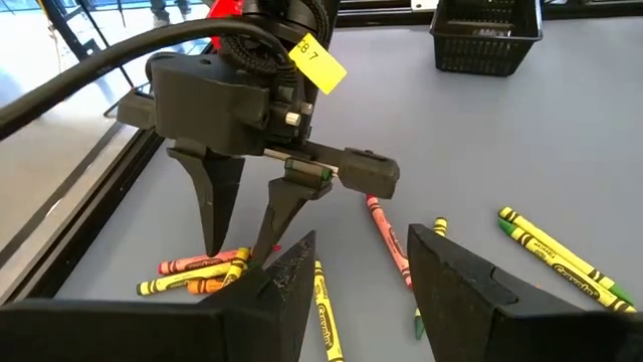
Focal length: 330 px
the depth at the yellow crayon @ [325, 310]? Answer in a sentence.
The distance between the lens and the yellow crayon @ [325, 310] is 0.209 m.
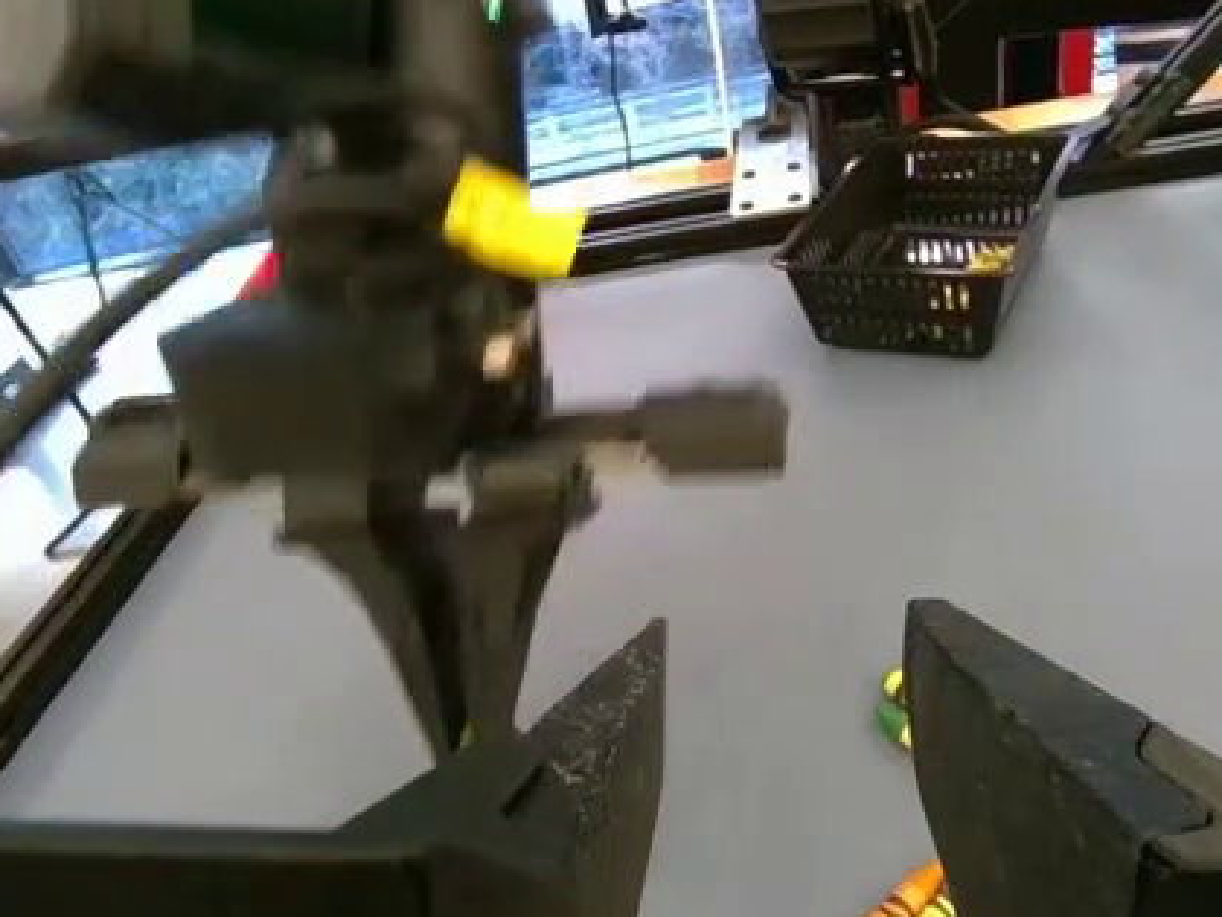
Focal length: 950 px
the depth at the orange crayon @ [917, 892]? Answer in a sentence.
The distance between the lens and the orange crayon @ [917, 892] is 0.242 m.
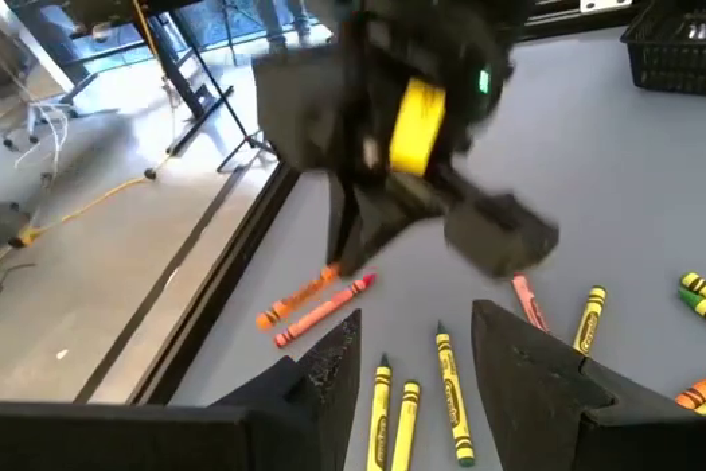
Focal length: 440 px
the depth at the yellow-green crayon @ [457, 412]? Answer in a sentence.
The distance between the lens and the yellow-green crayon @ [457, 412] is 0.245 m.
